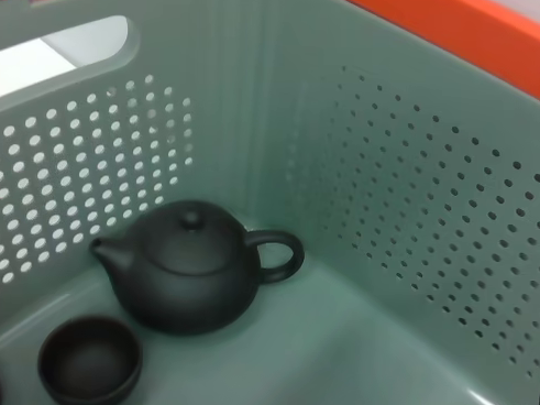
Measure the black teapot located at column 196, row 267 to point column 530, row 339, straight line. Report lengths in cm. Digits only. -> 17
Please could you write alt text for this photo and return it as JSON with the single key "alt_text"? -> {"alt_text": "A black teapot and a dark cup in the corner of a grey-green plastic basket with rows of round holes in its walls."}
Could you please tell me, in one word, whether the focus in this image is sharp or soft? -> Soft
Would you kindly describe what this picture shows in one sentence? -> A black teapot and a small black cup sit inside a grey-green plastic basket with perforated sides and an orange-red strip along part of its rim.
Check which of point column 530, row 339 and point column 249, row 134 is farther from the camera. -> point column 249, row 134
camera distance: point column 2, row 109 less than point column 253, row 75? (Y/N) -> Y
